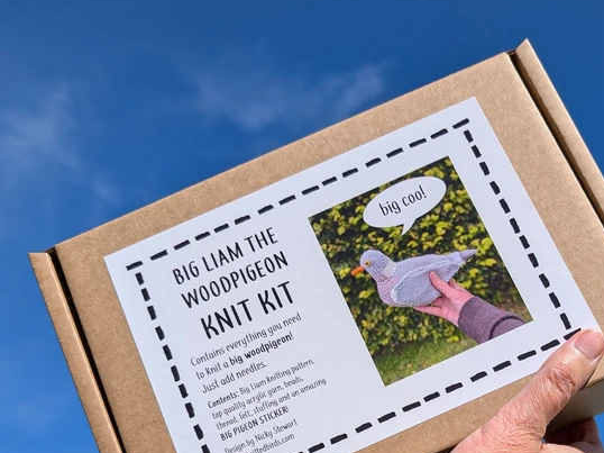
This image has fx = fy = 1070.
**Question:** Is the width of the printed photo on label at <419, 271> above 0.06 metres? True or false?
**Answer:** true

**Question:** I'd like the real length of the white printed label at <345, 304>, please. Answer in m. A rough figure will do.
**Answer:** My estimate is 0.21 metres.

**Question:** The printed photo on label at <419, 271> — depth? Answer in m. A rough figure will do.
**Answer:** That's 0.54 metres.

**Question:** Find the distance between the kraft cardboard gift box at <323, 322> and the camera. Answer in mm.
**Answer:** Approximately 540 millimetres.

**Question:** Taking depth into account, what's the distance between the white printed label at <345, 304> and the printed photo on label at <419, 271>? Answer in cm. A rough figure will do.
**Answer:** Straight line: 4 centimetres.

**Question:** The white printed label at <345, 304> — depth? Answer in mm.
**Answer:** Maybe 541 millimetres.

